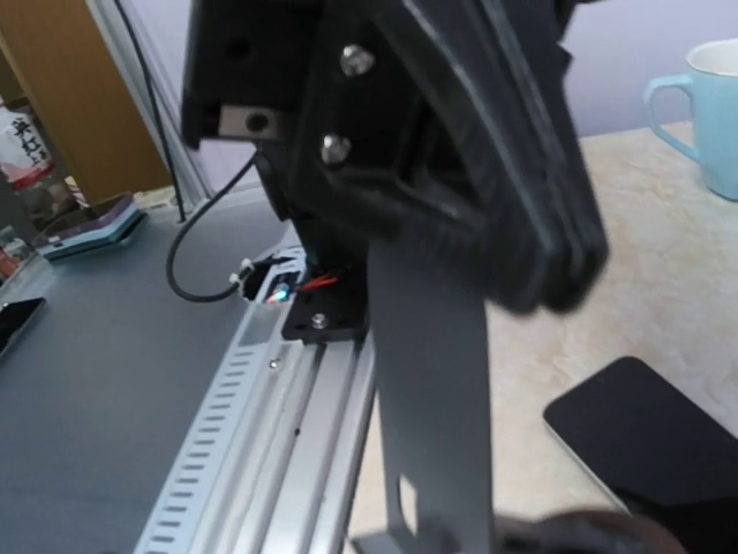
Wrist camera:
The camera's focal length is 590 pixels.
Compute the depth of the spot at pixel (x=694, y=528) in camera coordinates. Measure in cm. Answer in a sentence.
The spot at pixel (x=694, y=528) sits about 23.6 cm away.
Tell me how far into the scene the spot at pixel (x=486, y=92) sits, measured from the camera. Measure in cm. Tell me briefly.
Depth: 9.0 cm.
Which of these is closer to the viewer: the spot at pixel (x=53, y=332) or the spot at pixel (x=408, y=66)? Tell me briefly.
The spot at pixel (x=408, y=66), it seems.
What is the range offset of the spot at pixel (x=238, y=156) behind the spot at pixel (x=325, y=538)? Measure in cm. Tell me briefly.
Just about 42.5 cm.
